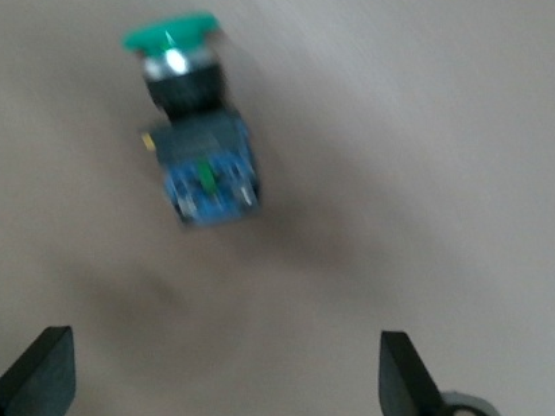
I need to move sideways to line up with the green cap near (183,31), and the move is 1.8 cm left.
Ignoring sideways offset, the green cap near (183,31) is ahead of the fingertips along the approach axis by 3.5 cm.
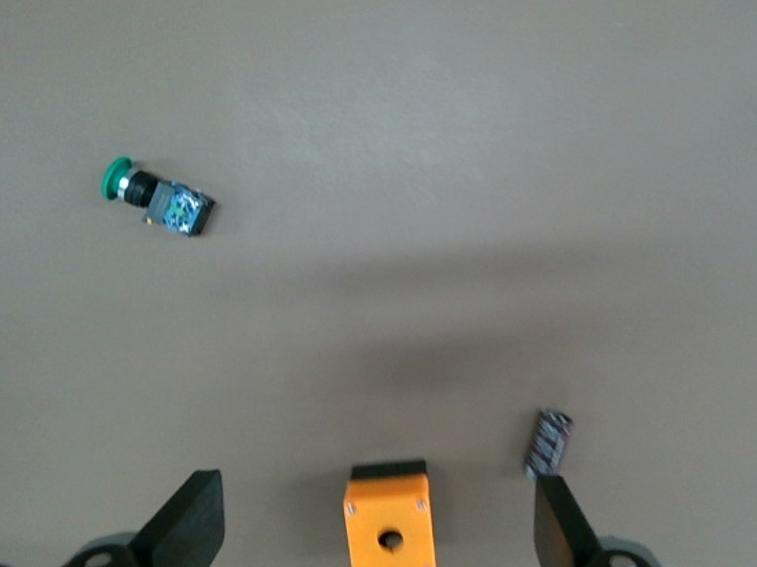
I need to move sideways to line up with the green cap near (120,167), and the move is 22.3 cm left.
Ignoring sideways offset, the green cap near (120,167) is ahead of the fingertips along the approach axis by 27.4 cm.
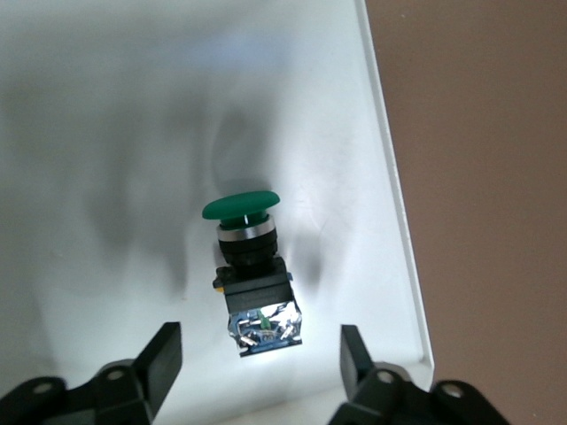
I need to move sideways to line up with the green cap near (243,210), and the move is 1.0 cm left.
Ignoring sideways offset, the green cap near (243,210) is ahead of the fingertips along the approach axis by 1.3 cm.
